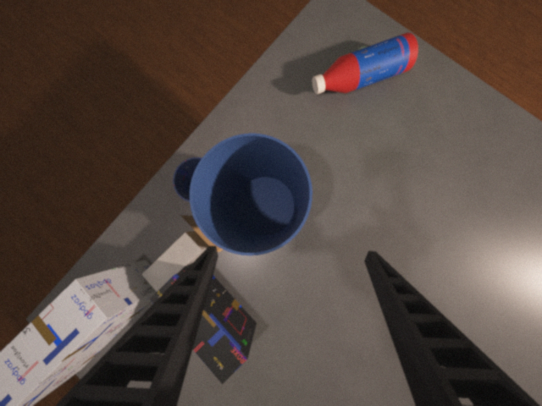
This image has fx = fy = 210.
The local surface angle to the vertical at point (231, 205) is 3 degrees.
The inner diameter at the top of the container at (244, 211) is 0.124 m.
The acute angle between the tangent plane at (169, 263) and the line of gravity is 90 degrees.
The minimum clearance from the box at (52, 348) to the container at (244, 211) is 0.178 m.
